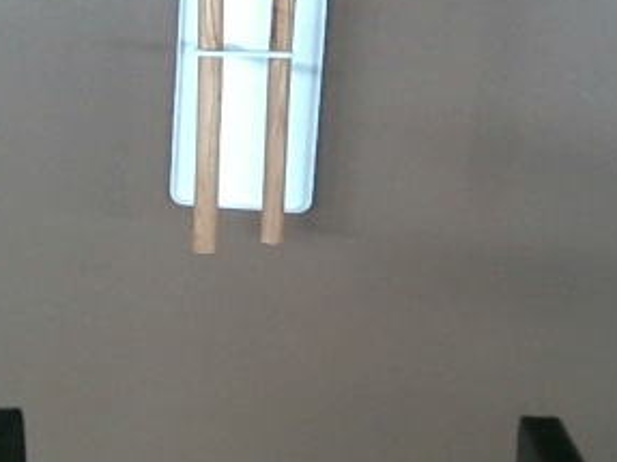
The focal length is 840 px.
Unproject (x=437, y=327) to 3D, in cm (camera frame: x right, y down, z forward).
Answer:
(10.1, 7.4, 66.0)

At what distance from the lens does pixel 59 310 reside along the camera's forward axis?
0.657 metres

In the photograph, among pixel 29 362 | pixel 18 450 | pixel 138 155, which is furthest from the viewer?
pixel 29 362

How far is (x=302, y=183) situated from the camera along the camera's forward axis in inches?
24.26

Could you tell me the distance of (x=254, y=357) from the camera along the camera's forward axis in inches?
26.23

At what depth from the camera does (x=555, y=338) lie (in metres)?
0.662

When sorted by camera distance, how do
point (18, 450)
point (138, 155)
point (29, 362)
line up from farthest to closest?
point (29, 362)
point (138, 155)
point (18, 450)

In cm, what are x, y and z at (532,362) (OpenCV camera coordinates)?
(17.7, 10.2, 66.7)

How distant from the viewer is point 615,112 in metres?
0.617

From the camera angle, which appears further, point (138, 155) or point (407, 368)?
point (407, 368)

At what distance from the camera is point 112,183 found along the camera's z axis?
63.2 cm

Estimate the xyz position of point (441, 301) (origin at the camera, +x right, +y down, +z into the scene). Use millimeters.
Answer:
(104, 54, 655)

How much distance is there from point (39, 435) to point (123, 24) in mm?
332

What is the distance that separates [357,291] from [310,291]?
0.037 meters

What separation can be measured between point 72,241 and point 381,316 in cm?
24.5

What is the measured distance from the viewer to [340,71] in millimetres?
611

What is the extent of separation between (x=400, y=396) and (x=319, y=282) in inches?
4.50

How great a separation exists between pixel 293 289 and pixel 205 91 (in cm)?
21.7

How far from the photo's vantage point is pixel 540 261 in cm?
64.6

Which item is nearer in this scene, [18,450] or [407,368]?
[18,450]

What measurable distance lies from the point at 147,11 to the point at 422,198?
0.248 m

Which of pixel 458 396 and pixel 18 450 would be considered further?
pixel 458 396

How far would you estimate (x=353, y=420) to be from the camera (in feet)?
2.228
